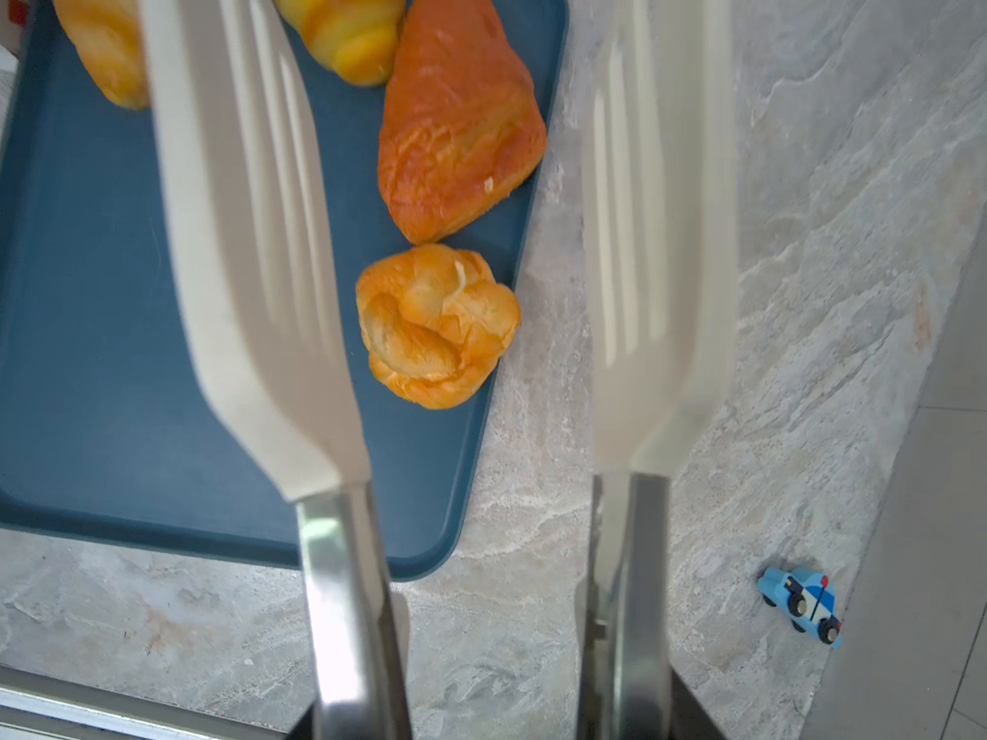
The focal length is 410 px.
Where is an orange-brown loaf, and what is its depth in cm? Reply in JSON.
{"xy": [465, 127], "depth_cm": 22.6}
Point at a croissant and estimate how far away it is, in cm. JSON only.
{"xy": [346, 29], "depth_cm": 21.7}
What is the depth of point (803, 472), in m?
0.341
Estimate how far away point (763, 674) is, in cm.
34.1
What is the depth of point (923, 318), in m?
0.361
